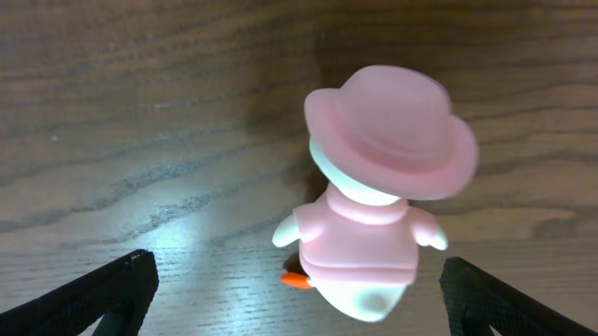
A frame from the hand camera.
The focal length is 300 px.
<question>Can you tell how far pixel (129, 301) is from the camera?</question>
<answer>3.3 in</answer>
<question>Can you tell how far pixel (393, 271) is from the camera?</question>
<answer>4.7 in</answer>
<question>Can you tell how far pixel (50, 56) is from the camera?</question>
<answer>5.3 in</answer>
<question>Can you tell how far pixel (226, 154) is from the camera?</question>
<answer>5.9 in</answer>
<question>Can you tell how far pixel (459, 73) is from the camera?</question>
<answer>5.7 in</answer>
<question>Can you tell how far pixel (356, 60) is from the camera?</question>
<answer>5.5 in</answer>
